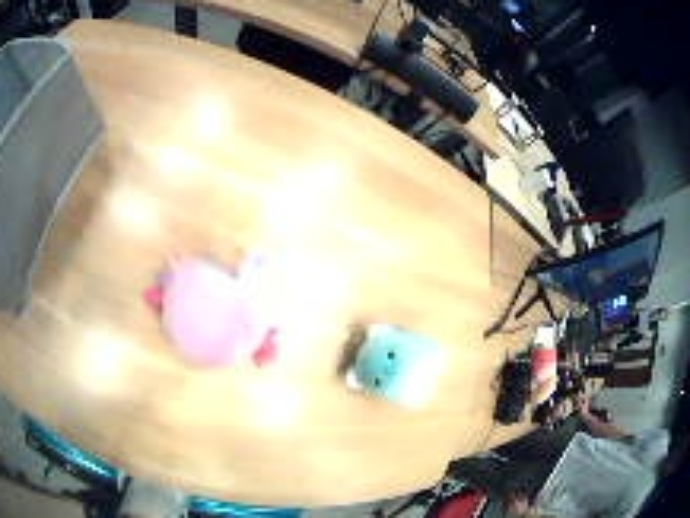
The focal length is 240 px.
Query: camera to the smaller teal toy at (383,360) distance pls
[millimetres]
Result: That's 312 mm.
Query: camera to pixel (249,11) distance pls
[millimetres]
Result: That's 283 mm.
Query: camera to the pink plush toy at (208,313) distance pls
[millimetres]
Result: That's 203 mm.
Query: camera to the wooden table at (319,170) distance pls
[millimetres]
Result: That's 382 mm.
Query: camera to pixel (478,278) distance pls
[millimetres]
Result: That's 537 mm.
Query: camera to pixel (329,42) distance pls
[millimetres]
Result: That's 355 mm.
